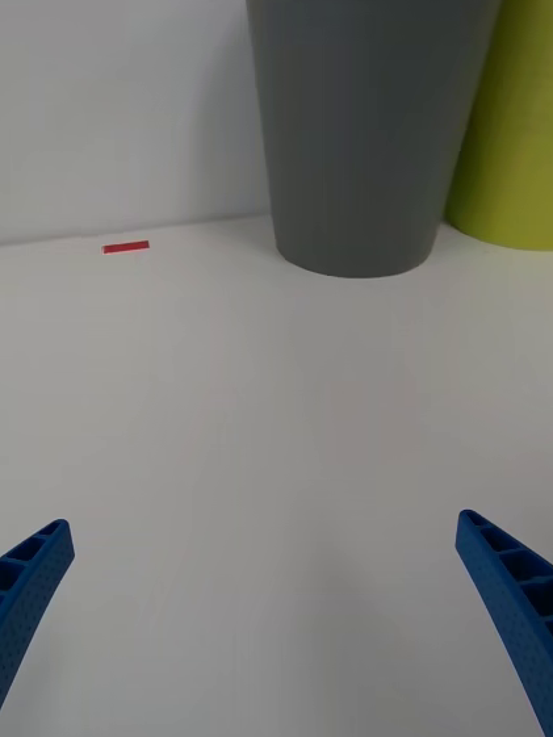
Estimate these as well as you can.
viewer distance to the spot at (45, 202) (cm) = 52.8
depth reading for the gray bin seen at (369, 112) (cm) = 38.1
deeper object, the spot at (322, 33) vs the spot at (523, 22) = spot at (523, 22)
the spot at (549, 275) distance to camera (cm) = 47.8
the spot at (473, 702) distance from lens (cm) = 19.4
